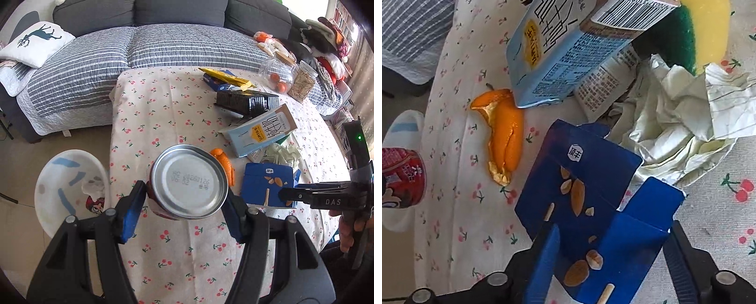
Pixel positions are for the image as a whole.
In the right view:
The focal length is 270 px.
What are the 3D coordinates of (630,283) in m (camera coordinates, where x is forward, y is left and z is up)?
(0.104, -0.025, -0.057)

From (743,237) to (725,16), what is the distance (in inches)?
4.49

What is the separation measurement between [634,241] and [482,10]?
319mm

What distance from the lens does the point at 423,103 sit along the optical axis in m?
0.993

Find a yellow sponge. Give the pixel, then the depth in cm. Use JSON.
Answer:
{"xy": [702, 0], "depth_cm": 9.7}

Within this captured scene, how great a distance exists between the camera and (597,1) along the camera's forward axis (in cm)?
9.0

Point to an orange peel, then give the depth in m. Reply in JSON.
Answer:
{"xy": [504, 131], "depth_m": 0.195}

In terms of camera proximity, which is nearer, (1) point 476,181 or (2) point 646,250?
(2) point 646,250

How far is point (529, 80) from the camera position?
0.151 m

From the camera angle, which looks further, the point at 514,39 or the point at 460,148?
the point at 460,148

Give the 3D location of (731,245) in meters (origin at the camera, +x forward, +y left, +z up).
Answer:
(0.114, -0.082, -0.049)

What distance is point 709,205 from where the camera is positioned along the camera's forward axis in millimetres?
126

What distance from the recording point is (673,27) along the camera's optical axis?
11.1cm

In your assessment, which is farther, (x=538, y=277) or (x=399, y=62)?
(x=399, y=62)

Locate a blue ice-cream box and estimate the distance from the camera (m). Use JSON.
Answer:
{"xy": [597, 223], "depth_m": 0.110}

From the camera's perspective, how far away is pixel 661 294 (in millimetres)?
127

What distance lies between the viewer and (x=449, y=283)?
0.716ft

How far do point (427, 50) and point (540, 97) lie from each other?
2.155 feet

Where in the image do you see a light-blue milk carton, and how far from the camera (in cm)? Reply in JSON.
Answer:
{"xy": [566, 26], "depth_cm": 11.1}

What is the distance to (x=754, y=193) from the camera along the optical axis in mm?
114

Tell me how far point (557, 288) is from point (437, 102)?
0.260m
